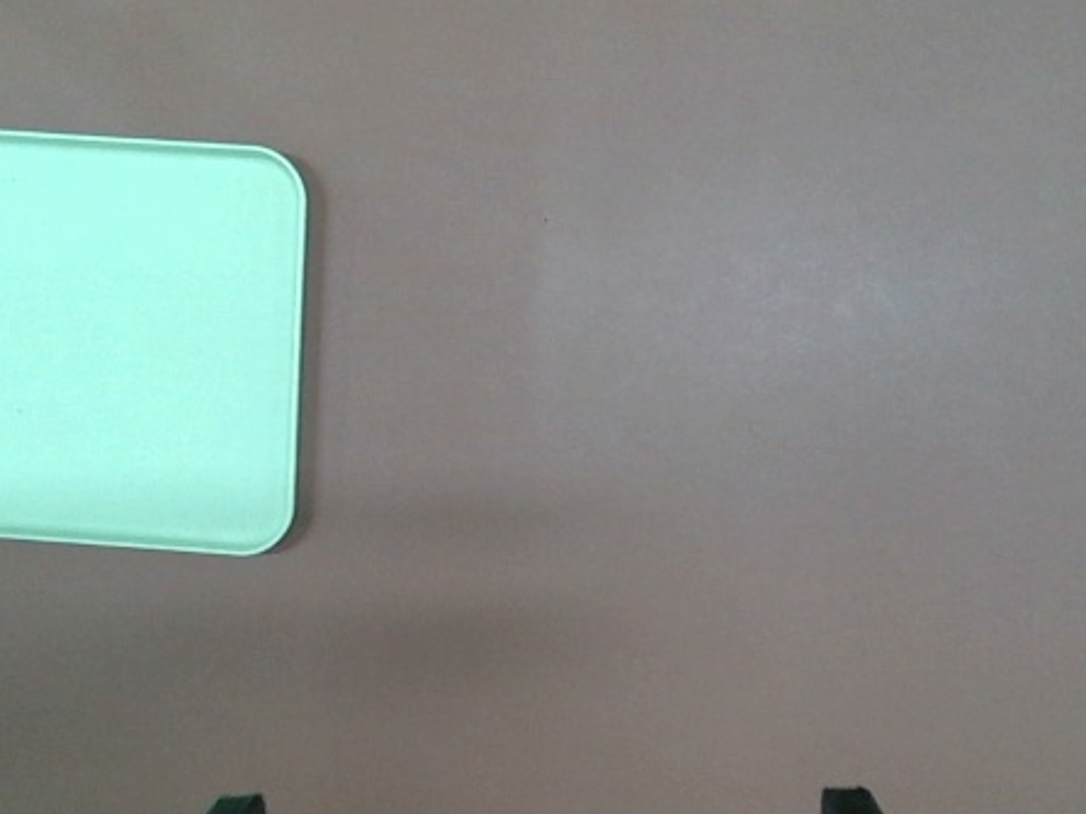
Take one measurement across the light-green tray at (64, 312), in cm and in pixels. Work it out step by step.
True size ≈ 26.5 cm
Opposite edges: (45, 537), (71, 136)
Size in pixels = √((71 − 45)² + (537 − 136)²) = 402 px
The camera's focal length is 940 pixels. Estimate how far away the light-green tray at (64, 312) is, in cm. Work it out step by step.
Distance = focal length × true size ÷ size in pixels = 940 × 26.5 ÷ 402 = 62.0 cm
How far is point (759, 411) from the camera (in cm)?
61.3
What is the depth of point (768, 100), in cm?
59.5
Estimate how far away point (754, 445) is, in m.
0.615
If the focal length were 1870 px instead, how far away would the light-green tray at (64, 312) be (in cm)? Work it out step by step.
Distance = focal length × true size ÷ size in pixels = 1870 × 26.5 ÷ 402 = 123.3 cm
